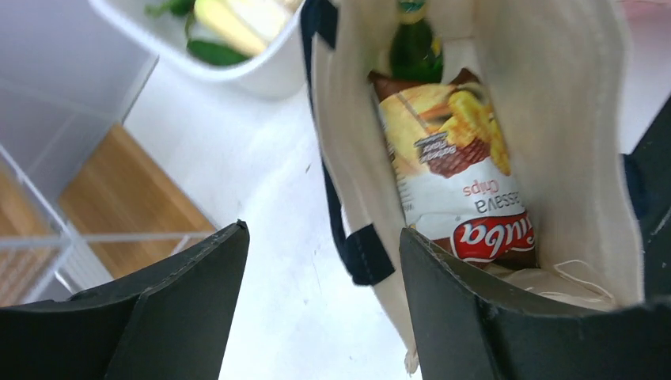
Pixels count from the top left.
Prompt: In order to align with the black strap at [359, 253], should the arm translate left or right?
a. right b. left
Response: a

Prompt: What is the projected distance from the fingertips to the black strap at [359, 253] along the approach direction?
a. 0.037m b. 0.022m c. 0.013m
Response: a

